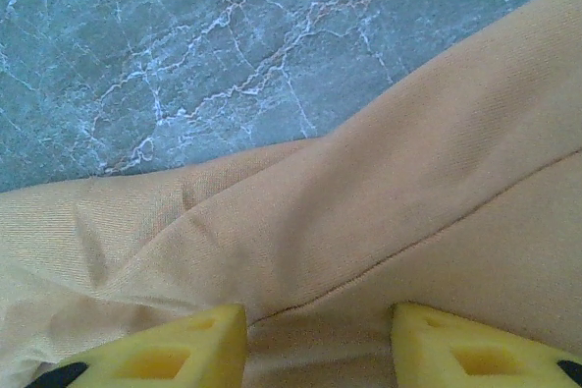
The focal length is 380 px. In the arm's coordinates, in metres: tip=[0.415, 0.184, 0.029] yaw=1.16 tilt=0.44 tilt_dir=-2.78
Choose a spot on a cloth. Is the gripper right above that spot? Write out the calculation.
Cloth: pixel (467, 196)
Where the gripper would land: (319, 320)
Gap right in the image ≈ 0.033 m
Gap up in the image ≈ 0.033 m
Image right, in the arm's axes = (cos(yaw), sin(yaw)) = (cos(1.16), sin(1.16)) = (0.399, 0.917)
Image up, in the arm's axes = (-sin(yaw), cos(yaw)) = (-0.917, 0.399)
Move = gap right × image right + gap up × image up = 0.033 × (0.399, 0.917) + 0.033 × (-0.917, 0.399) = (-0.017, 0.043) m
Goal = tip + move = (0.415, 0.184) + (-0.017, 0.043) = (0.398, 0.227) m
Distance to move = √((-0.017)² + 0.043²) = 0.046 m
Lined up (within 0.02 m)? 0.046 ≥ 0.02, so no
